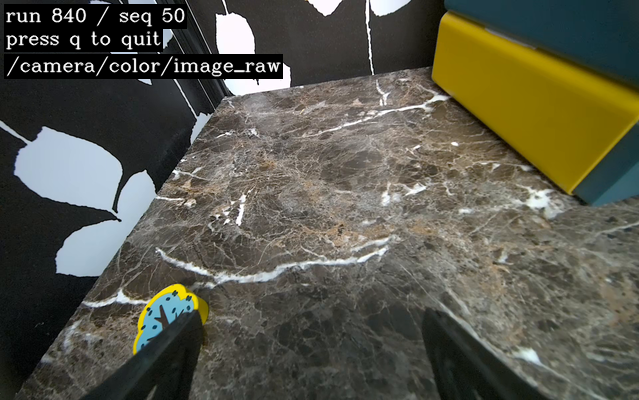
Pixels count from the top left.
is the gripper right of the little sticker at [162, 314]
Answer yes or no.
Yes
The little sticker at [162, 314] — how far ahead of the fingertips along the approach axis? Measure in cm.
4.9 cm or so.
